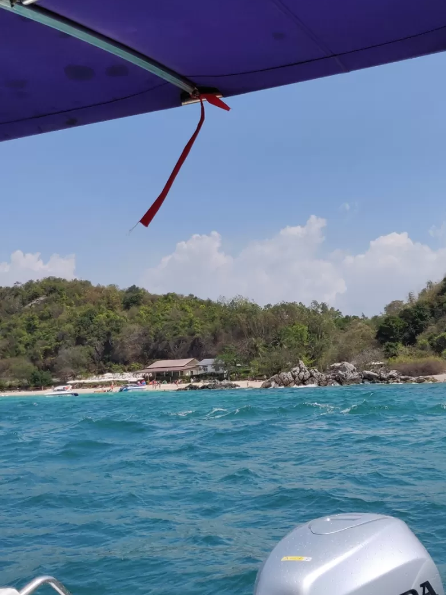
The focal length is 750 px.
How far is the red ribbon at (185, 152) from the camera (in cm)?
117.9
